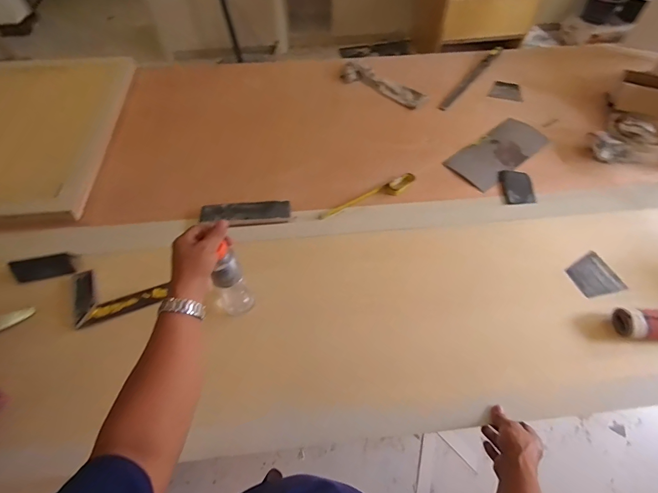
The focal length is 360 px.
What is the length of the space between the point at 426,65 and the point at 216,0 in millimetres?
1644

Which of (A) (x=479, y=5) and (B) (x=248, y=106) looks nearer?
(B) (x=248, y=106)

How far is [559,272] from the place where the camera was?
2.500 ft

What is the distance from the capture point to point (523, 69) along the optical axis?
1191 millimetres

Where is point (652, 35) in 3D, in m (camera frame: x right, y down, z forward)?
(1.084, -0.707, 1.181)

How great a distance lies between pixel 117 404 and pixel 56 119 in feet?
3.57

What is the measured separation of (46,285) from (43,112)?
65.0cm

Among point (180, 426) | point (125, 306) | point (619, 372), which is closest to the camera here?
point (180, 426)

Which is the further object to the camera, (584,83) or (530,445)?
(584,83)

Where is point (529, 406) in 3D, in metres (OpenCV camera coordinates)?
(0.354, 0.282, 0.615)

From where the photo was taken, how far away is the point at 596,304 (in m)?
0.72

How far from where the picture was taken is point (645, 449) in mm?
1250

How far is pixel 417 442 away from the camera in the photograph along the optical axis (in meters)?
1.29

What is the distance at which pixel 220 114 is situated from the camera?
3.560ft

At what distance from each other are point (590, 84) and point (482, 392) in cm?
106.8

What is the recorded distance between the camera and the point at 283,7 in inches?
96.53

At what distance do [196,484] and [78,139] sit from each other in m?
1.23

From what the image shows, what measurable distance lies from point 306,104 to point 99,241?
2.300 ft

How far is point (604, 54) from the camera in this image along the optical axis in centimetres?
117.4

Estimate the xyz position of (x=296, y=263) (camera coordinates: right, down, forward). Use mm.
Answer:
(-70, 39, 787)

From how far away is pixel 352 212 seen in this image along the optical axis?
88.5cm

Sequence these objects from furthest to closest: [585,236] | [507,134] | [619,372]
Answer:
[507,134], [585,236], [619,372]
